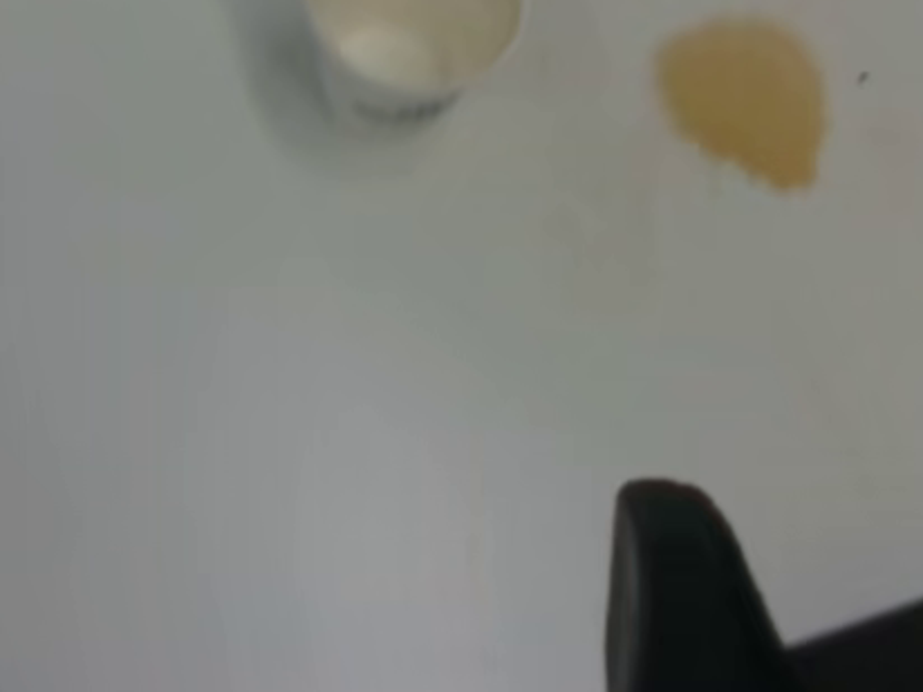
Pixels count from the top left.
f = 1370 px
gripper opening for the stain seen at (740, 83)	3 inches
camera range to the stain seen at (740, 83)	27 inches
